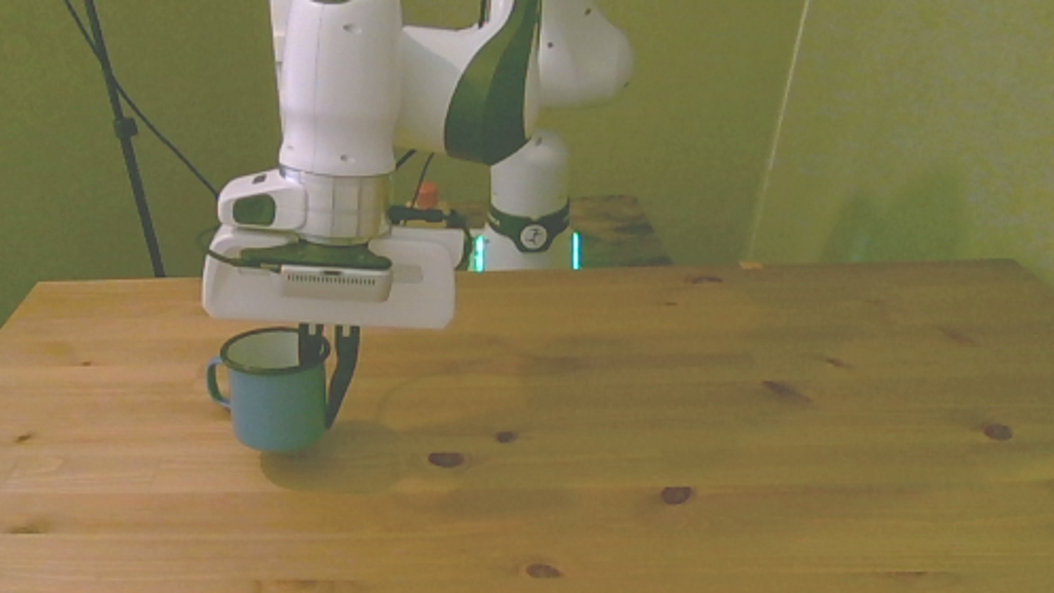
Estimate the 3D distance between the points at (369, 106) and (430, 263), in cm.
13.2
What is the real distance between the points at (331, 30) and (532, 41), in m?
0.170
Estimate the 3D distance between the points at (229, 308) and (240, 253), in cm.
4.6
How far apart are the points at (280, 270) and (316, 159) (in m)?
0.098
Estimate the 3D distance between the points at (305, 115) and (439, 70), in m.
0.113
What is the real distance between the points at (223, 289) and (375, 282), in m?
0.118
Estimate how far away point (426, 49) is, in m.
0.627
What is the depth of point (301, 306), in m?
0.651
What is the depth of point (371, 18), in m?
0.555
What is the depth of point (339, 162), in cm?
58.4
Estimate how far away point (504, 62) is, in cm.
60.8
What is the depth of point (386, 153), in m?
0.605
